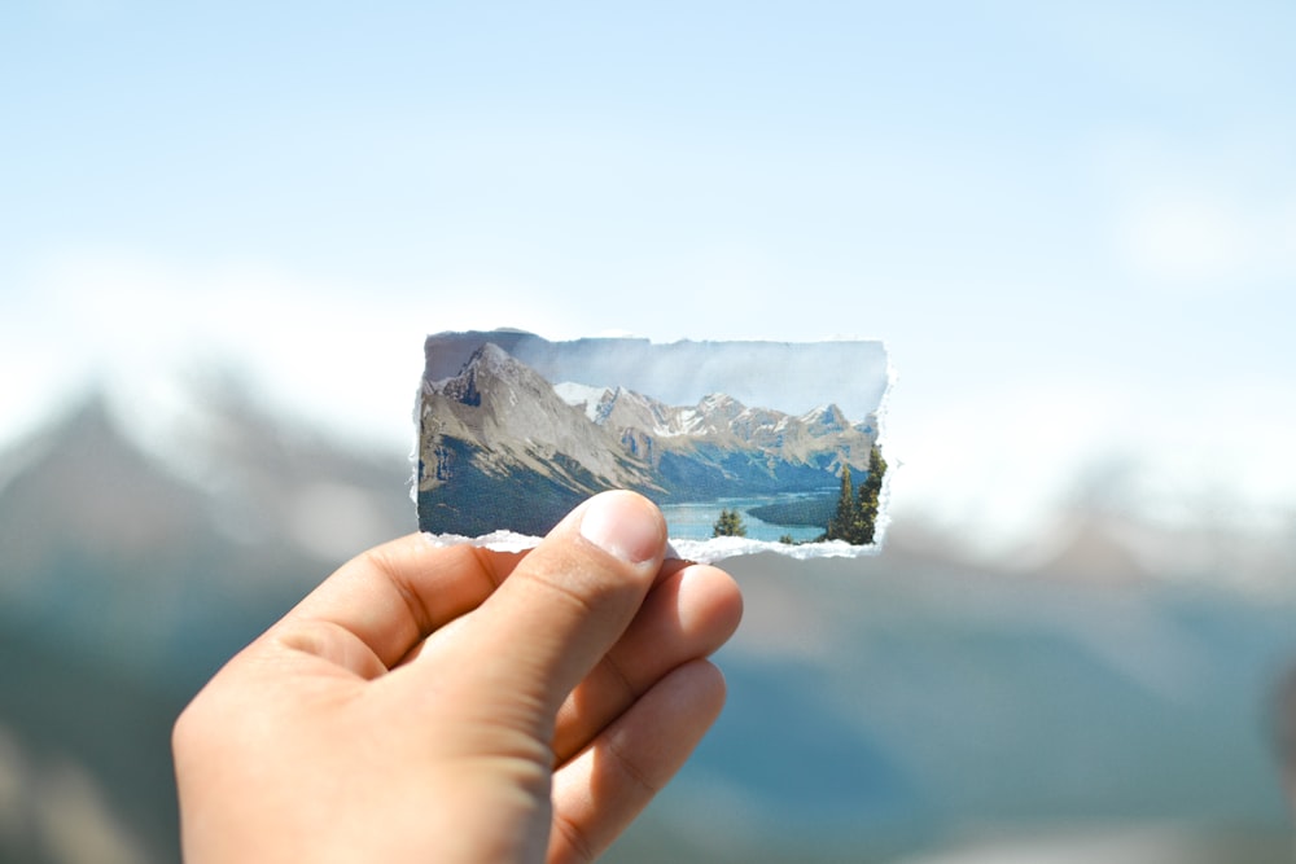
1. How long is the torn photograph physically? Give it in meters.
0.100
